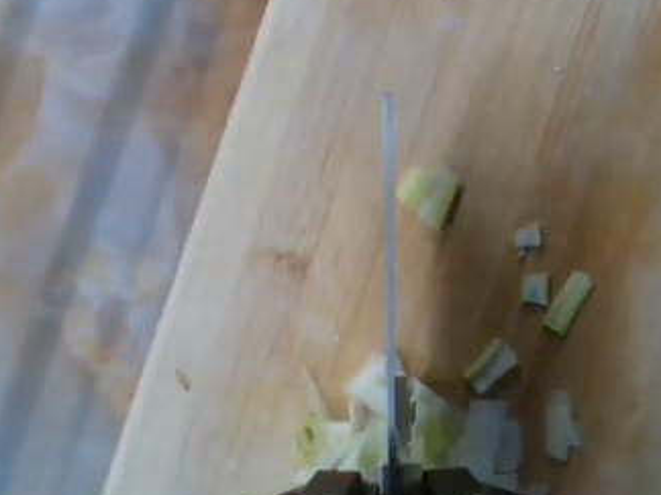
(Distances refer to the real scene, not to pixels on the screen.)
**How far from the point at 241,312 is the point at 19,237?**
About 78mm

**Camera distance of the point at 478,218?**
About 296mm

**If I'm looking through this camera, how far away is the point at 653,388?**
About 300mm

